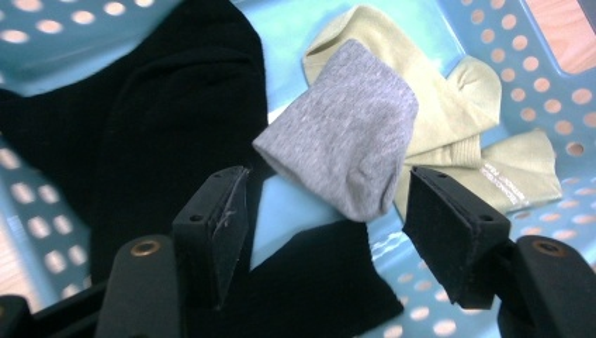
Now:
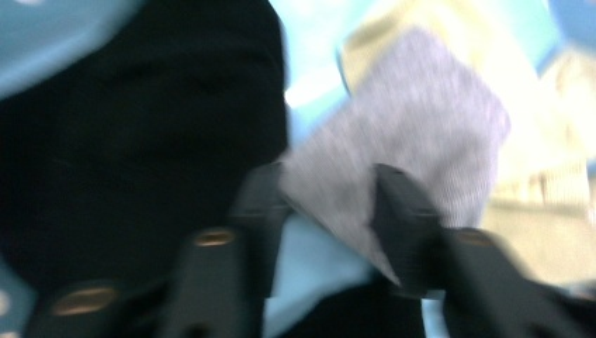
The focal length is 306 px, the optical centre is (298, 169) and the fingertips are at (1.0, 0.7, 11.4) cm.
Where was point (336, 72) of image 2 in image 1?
[299, 70]
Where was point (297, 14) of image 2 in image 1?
[272, 33]
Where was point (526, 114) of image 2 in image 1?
[437, 103]
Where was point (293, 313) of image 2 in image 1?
[275, 244]
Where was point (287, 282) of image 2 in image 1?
[269, 222]
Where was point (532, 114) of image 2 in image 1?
[441, 103]
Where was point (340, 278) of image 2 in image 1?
[312, 217]
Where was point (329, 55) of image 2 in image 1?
[294, 59]
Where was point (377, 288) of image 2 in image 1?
[341, 224]
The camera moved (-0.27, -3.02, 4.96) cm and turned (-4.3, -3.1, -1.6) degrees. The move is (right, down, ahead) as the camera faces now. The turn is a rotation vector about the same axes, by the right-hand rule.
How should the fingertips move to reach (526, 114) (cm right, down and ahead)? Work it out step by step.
In image 1: (437, 103)
Lens distortion: small
Without the rotation = (437, 103) rotated by (4.3, 3.1, 1.6) degrees = (463, 81)
Parallax in x = 463 − 526 = -63 px
Pixels from centre = 463 − 298 = 165 px
Depth = (focal length × move right − pixels from centre × move ahead) / parallax = (306 × (-0.27) − 165 × 4.96) / (-63) = (-82.62 − 818.4) / (-63) = -901.02 / (-63) = 14.3 cm
Right of the camera = (x − centre x) × depth / focal length = (526 − 298) × 14.3 / 306 = 10.7 cm
Down from the camera = (y − centre y) × depth / focal length = (114 − 169) × 14.3 / 306 = -2.6 cm
From the fingertips = (right, down, depth) − fingertips = (10.7, -2.6, 14.3) − (1.0, 0.7, 11.4) = (9.7, -3.3, 2.9) cm
If I closed now, would that point be between the fingertips? no
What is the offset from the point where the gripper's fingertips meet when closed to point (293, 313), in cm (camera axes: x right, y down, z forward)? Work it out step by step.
In image 1: (275, 244)
Lens distortion: small
Without the rotation = (275, 244) rotated by (4.3, 3.1, 1.6) degrees = (290, 219)
Parallax in y = 219 − 313 = -94 px
Pixels from centre = 219 − 169 = 50 px
Depth = (focal length × move down − pixels from centre × move ahead) / parallax = (306 × (-3.02) − 50 × 4.96) / (-94) = (-924.12 − 248) / (-94) = -1172.12 / (-94) = 12.5 cm
Right of the camera = (x − centre x) × depth / focal length = (293 − 298) × 12.5 / 306 = -0.2 cm
Down from the camera = (y − centre y) × depth / focal length = (313 − 169) × 12.5 / 306 = 5.9 cm
From the fingertips = (right, down, depth) − fingertips = (-0.2, 5.9, 12.5) − (1.0, 0.7, 11.4) = (-1.2, 5.2, 1.1) cm
If I closed now, would that point be between the fingertips? no
